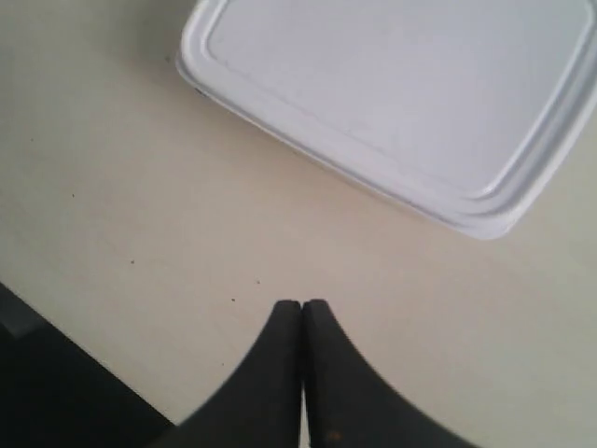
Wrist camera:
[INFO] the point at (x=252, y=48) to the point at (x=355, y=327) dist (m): 0.158
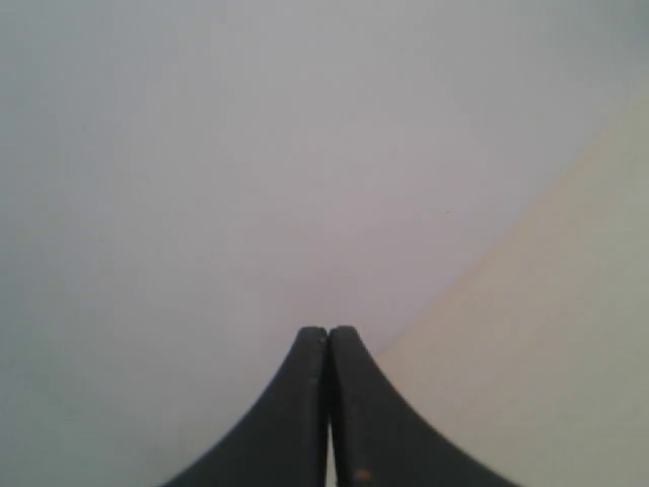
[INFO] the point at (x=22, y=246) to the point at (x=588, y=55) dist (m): 0.782
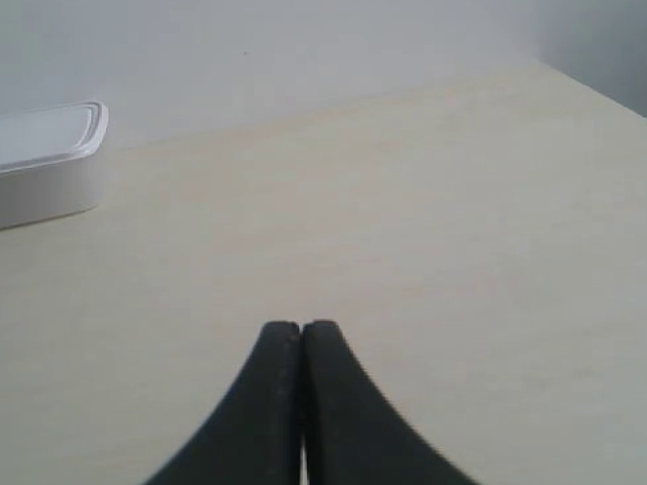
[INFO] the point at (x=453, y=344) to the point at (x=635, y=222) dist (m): 0.180
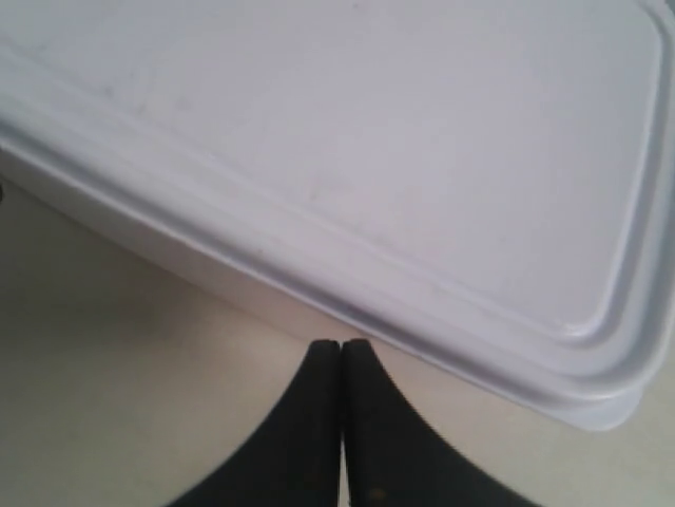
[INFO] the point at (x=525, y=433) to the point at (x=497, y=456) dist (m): 0.013
